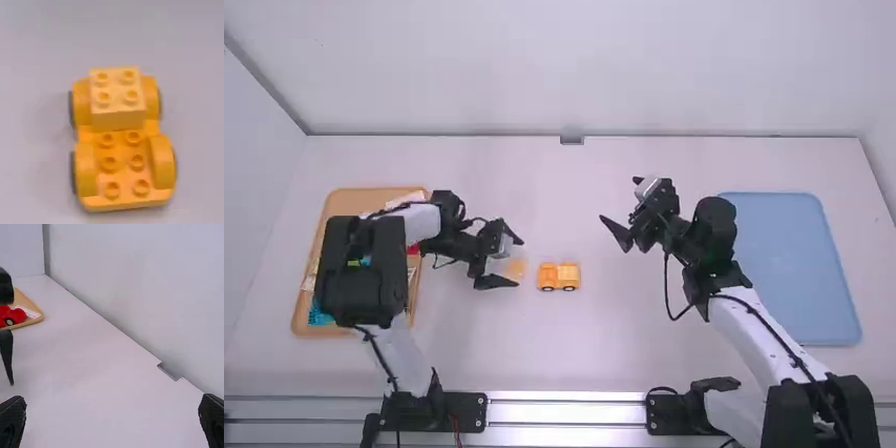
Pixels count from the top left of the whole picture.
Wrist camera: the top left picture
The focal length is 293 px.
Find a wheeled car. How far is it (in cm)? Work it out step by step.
Location: (122, 138)
Opposite edges: (115, 67), (127, 208)
Size in pixels = √((127 − 115)² + (208 − 67)²) = 142 px
Actual size ≈ 8.8 cm
Distance = focal length × actual size ÷ size in pixels = 293 × 8.8 ÷ 142 = 18.2 cm
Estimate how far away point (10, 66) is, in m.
0.244
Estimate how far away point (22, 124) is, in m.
0.213
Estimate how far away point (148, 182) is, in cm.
16.3
